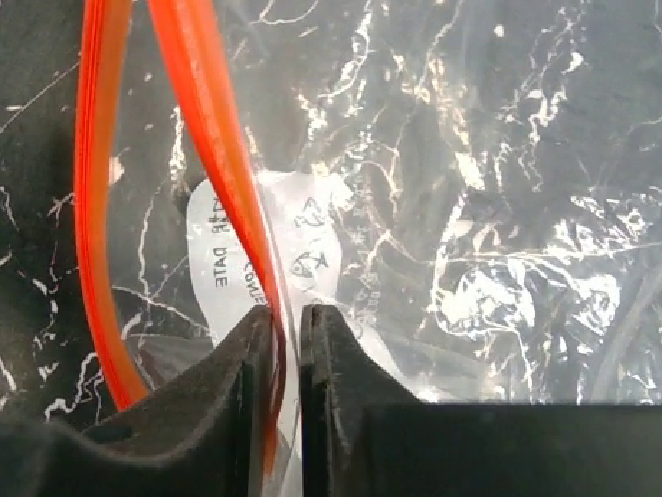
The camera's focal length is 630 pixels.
The camera is separated from the spot at [206, 268] by twenty centimetres.
The distance from the camera to the spot at [441, 36] is twenty-two centimetres.
The spot at [311, 363] sits ten centimetres from the camera.
The segment joining the spot at [514, 62] and the spot at [94, 183] has a length of sixteen centimetres.
The distance from the camera to the spot at [146, 306] is twenty centimetres.
